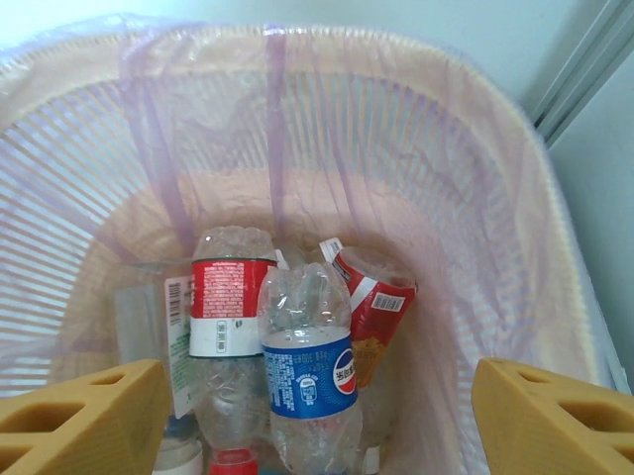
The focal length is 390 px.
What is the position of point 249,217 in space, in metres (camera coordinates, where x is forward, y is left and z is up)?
(0.295, 0.052, 0.015)

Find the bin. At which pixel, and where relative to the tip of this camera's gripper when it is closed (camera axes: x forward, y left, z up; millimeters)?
(446, 198), offset (106, -65, 54)

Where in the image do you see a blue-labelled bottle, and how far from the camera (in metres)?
(308, 367), 0.224 metres

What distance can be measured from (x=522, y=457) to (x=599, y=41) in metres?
0.43

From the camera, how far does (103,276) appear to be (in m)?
0.26

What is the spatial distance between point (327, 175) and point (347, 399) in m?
0.14

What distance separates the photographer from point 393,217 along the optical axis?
261 millimetres

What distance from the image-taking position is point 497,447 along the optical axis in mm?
82

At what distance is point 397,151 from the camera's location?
20.1 centimetres

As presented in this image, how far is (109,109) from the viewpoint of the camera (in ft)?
0.63

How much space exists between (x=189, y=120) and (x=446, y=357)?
0.623 feet

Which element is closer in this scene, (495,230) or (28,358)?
(495,230)

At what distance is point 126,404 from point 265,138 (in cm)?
16.5

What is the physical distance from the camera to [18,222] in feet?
0.62

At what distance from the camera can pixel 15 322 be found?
0.627 feet

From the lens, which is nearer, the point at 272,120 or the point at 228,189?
the point at 272,120

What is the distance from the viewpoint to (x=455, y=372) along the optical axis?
0.20m

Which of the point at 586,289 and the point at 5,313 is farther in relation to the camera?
the point at 5,313

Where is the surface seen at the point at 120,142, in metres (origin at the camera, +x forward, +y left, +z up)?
(0.211, 0.108, 0.052)
